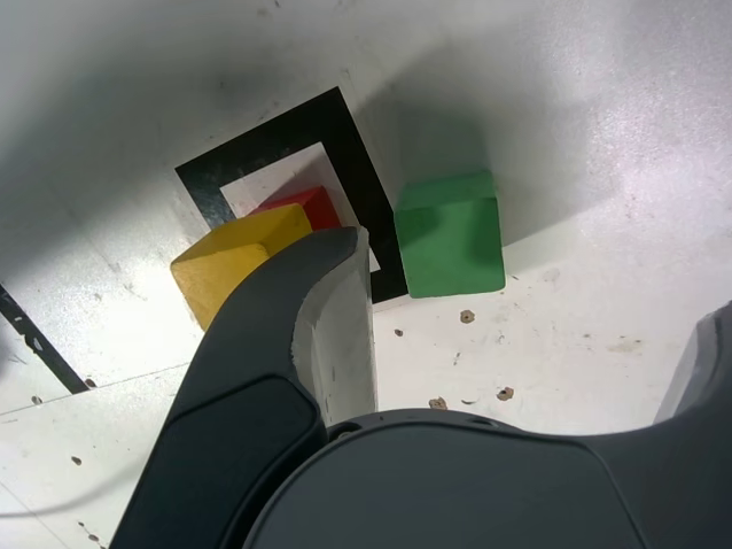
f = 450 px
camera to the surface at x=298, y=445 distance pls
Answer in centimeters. Roughly 6.3 cm from the viewpoint.
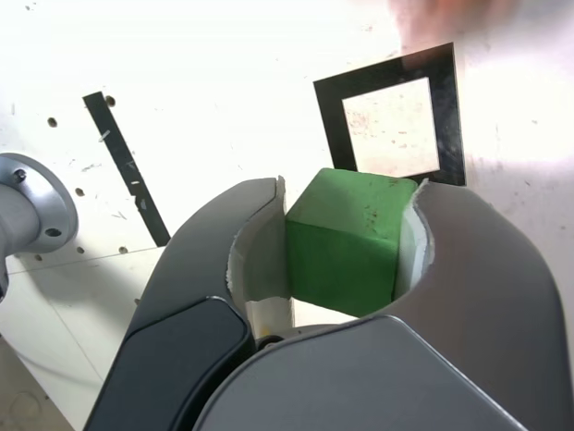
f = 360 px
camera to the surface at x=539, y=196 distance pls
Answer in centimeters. Roughly 27.7 cm from the viewpoint.
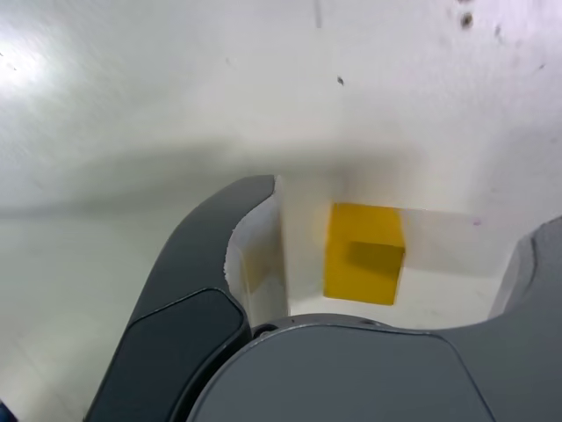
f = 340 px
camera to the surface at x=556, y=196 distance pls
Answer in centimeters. Roughly 18.2 cm from the viewpoint.
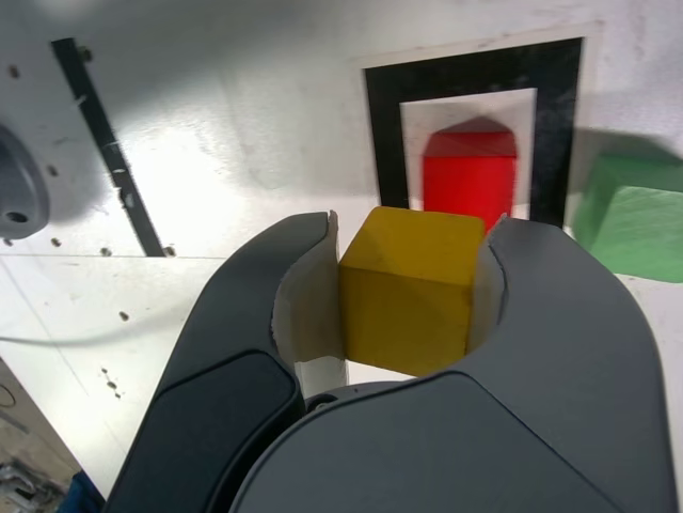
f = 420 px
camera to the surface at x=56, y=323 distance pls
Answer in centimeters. Roughly 40.6 cm from the viewpoint.
